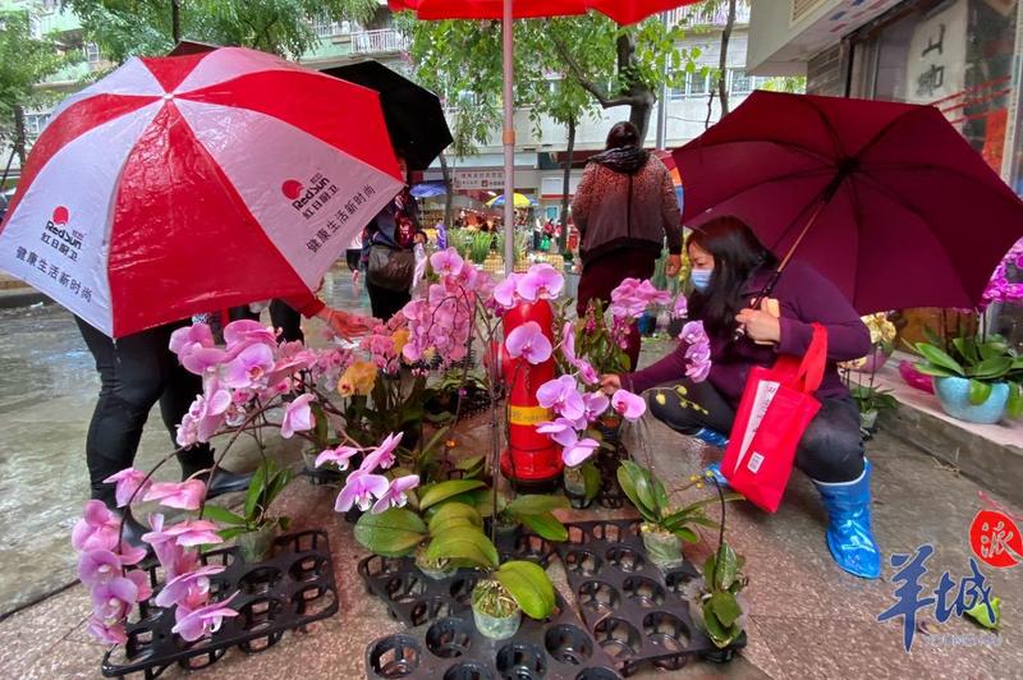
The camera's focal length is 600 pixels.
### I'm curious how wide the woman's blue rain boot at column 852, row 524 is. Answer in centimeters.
11.4 centimeters

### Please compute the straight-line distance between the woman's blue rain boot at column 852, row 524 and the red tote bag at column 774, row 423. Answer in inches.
16.5 inches

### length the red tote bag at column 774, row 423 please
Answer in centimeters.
45.6 centimeters

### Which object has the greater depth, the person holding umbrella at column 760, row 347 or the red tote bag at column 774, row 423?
the person holding umbrella

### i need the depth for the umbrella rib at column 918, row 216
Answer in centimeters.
154.0 centimeters

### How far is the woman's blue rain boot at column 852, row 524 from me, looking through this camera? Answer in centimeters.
160.4 centimeters

